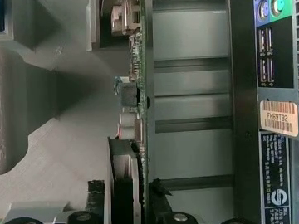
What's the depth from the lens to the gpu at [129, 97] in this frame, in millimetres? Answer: 139 mm
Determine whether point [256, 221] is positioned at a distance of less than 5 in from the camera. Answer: No
